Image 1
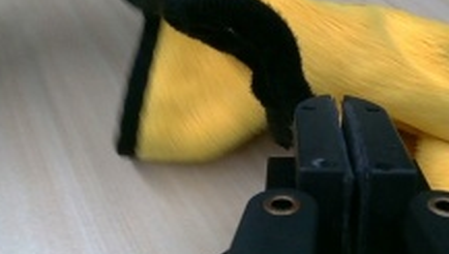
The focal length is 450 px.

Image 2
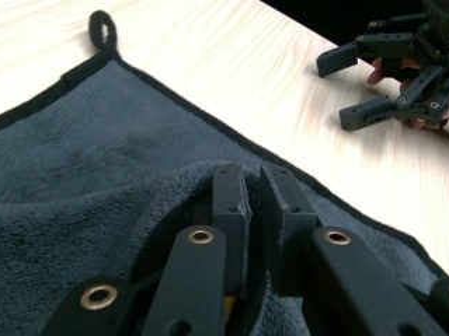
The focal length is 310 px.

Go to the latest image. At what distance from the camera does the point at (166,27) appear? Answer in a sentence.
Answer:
The point at (166,27) has a depth from the camera of 28.6 centimetres.
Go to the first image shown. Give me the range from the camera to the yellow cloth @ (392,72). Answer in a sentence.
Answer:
From the lens, the yellow cloth @ (392,72) is about 16.2 centimetres away.
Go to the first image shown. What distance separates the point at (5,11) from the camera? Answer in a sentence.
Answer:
From the lens, the point at (5,11) is about 33.2 centimetres away.
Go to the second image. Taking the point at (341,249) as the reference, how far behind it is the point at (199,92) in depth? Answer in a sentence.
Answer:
The point at (199,92) is farther from the camera than the point at (341,249) by 17.8 centimetres.
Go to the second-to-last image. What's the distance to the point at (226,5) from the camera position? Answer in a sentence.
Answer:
The estimated depth of the point at (226,5) from the camera is 10.4 centimetres.
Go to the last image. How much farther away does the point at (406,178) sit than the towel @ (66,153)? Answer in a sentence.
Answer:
With the towel @ (66,153) set to zero depth, the point at (406,178) sits at 9.2 centimetres.
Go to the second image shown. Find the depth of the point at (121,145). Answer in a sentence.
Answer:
Seen from the camera, the point at (121,145) lies at a depth of 18.5 centimetres.
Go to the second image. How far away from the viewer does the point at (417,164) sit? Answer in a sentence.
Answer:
The distance from the camera to the point at (417,164) is 28.0 centimetres.
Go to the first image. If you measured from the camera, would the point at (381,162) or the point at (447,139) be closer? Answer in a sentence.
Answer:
Of the point at (447,139) and the point at (381,162), the one nearer the lens is the point at (381,162).
